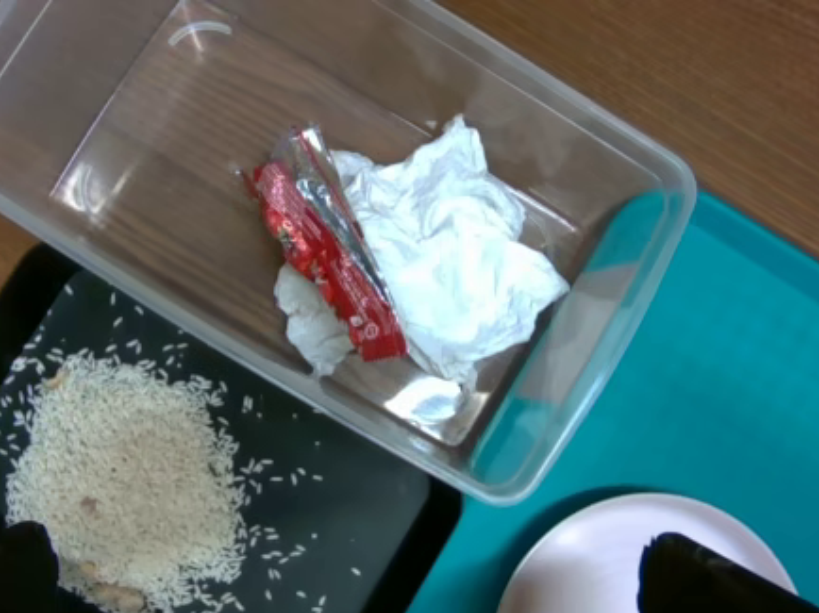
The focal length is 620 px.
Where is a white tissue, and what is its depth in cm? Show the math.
Position in the image: (472, 283)
Edges: (419, 149), (501, 352)
Apparent span = √((501 - 419)² + (352 - 149)²) = 219 px
Actual span ≈ 12.4 cm
Distance = focal length · actual span / apparent span = 620 · 12.4 / 219 = 35.1 cm
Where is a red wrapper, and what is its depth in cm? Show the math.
Position in the image: (314, 227)
Edges: (278, 146), (369, 360)
Apparent span = √((369 - 278)² + (360 - 146)²) = 233 px
Actual span ≈ 12.3 cm
Distance = focal length · actual span / apparent span = 620 · 12.3 / 233 = 32.7 cm
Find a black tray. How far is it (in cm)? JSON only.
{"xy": [380, 512], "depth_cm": 36.3}
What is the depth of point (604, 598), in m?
0.365
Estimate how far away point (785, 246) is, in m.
0.375
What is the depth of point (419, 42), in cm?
30.9
